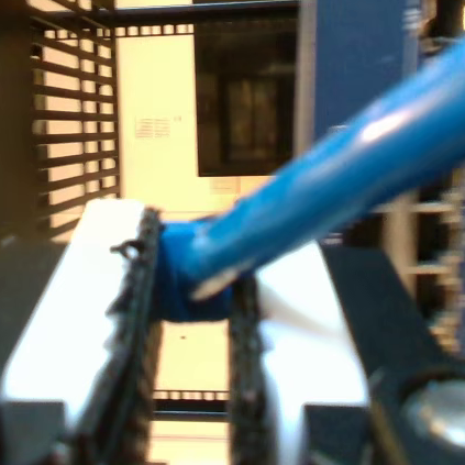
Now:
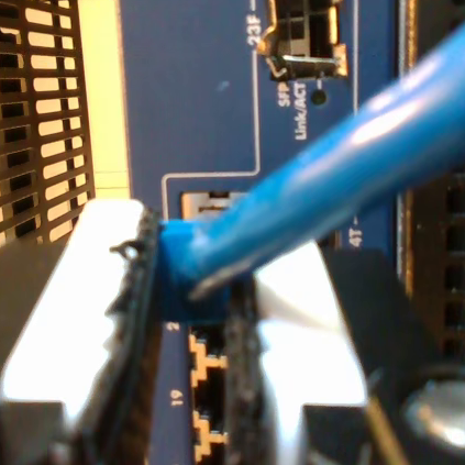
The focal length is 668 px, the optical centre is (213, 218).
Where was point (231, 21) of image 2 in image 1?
[400, 12]
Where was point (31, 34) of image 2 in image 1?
[84, 61]
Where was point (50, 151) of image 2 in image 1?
[93, 168]
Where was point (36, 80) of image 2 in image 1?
[86, 102]
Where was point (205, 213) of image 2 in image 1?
hidden
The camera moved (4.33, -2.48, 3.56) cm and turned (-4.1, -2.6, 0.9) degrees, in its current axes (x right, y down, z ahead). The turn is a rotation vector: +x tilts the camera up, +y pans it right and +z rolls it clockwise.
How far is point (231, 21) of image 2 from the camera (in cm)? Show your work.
In image 1: (400, 12)
Lens distortion: small
Without the rotation = (400, 12) rotated by (4.1, 2.6, -0.9) degrees = (435, -48)
Parallax in x = 435 - 231 = 204 px
Pixels from centre = 435 - 213 = 222 px
Depth = (focal length * move right - pixels from centre * move ahead) / parallax = (668 * 4.33 - 222 * 3.56) / 204 = (2892.44 - 790.32) / 204 = 2102.12 / 204 = 10.3 cm
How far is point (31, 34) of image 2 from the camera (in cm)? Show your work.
In image 1: (84, 61)
Lens distortion: small
Without the rotation = (84, 61) rotated by (4.1, 2.6, -0.9) degrees = (110, 13)
Parallax in x = 110 - 31 = 79 px
Pixels from centre = 110 - 213 = -103 px
Depth = (focal length * move right - pixels from centre * move ahead) / parallax = (668 * 4.33 - (-103) * 3.56) / 79 = (2892.44 - (-366.68)) / 79 = 3259.12 / 79 = 41.3 cm
